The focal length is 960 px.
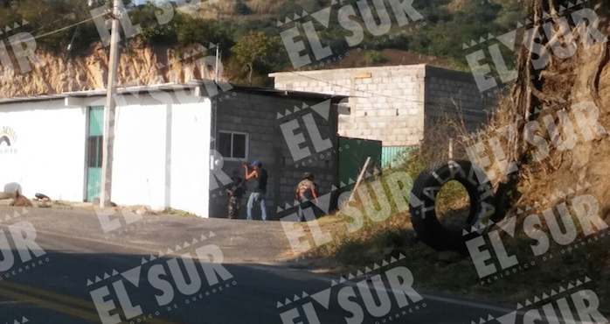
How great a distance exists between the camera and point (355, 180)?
27859 mm

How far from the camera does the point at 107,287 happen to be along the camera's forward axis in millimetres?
11375

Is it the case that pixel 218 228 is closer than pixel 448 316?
No

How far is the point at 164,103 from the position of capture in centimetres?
2611

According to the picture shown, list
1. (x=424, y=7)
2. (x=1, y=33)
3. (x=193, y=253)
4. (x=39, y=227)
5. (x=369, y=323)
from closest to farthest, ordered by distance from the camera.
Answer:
(x=369, y=323) < (x=193, y=253) < (x=39, y=227) < (x=1, y=33) < (x=424, y=7)

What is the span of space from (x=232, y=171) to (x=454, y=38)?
3734 centimetres

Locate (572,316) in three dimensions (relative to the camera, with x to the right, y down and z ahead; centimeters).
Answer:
(315, 181, 1124)

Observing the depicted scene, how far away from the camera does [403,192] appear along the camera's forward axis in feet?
58.9

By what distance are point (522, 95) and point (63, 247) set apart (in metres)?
8.00

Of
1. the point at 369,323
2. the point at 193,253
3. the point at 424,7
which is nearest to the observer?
the point at 369,323

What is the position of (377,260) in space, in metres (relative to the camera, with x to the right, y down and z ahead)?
(1.10, 1.50, 14.63)

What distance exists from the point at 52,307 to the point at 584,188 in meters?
7.99

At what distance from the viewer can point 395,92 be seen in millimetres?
34750

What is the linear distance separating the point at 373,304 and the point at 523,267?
2685 millimetres

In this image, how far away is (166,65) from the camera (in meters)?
45.7

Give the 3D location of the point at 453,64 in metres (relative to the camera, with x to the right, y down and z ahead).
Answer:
(8.03, -5.29, 51.88)

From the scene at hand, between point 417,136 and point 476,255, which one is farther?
point 417,136

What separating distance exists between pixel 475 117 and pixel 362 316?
24494 mm

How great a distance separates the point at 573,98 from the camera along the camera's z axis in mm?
15047

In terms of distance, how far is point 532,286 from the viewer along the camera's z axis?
12.4 m

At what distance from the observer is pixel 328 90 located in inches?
1441

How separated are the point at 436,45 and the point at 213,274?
50537 millimetres
